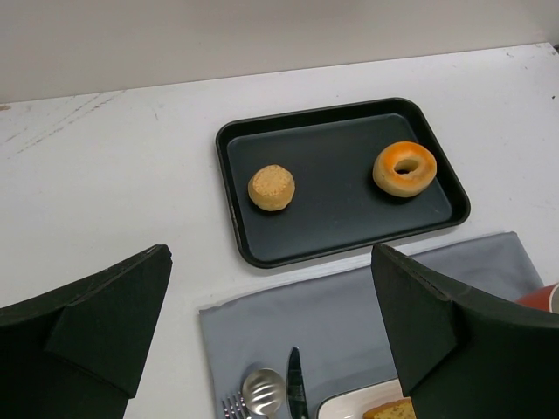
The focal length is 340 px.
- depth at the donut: 51.6 cm
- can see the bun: Yes
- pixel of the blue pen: Blue pen not visible
